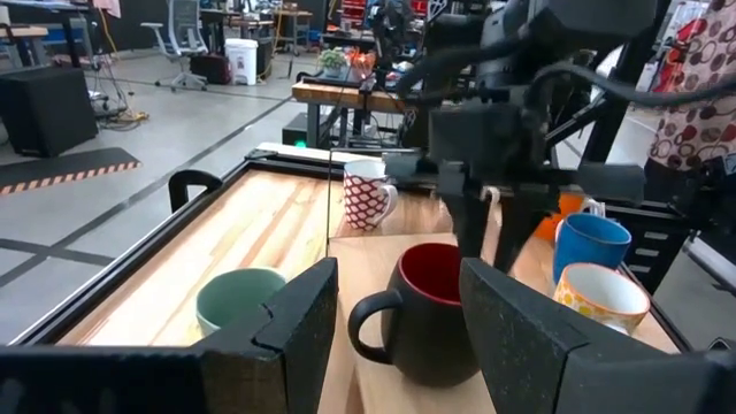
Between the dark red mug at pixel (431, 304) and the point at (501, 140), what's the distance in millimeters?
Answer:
135
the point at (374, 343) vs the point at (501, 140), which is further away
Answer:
point at (374, 343)
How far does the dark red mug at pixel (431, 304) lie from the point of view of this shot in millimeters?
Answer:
287
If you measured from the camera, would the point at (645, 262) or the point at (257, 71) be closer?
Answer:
point at (645, 262)
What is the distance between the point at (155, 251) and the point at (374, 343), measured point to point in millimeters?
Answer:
375
